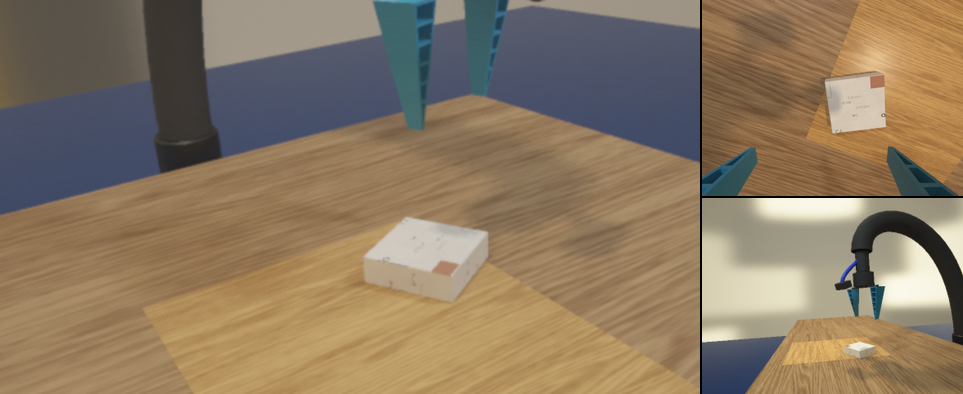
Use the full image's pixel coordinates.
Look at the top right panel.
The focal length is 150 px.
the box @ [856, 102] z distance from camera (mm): 222
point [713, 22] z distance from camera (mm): 215
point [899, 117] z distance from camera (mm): 258
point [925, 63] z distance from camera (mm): 232
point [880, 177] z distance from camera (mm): 295
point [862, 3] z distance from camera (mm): 209
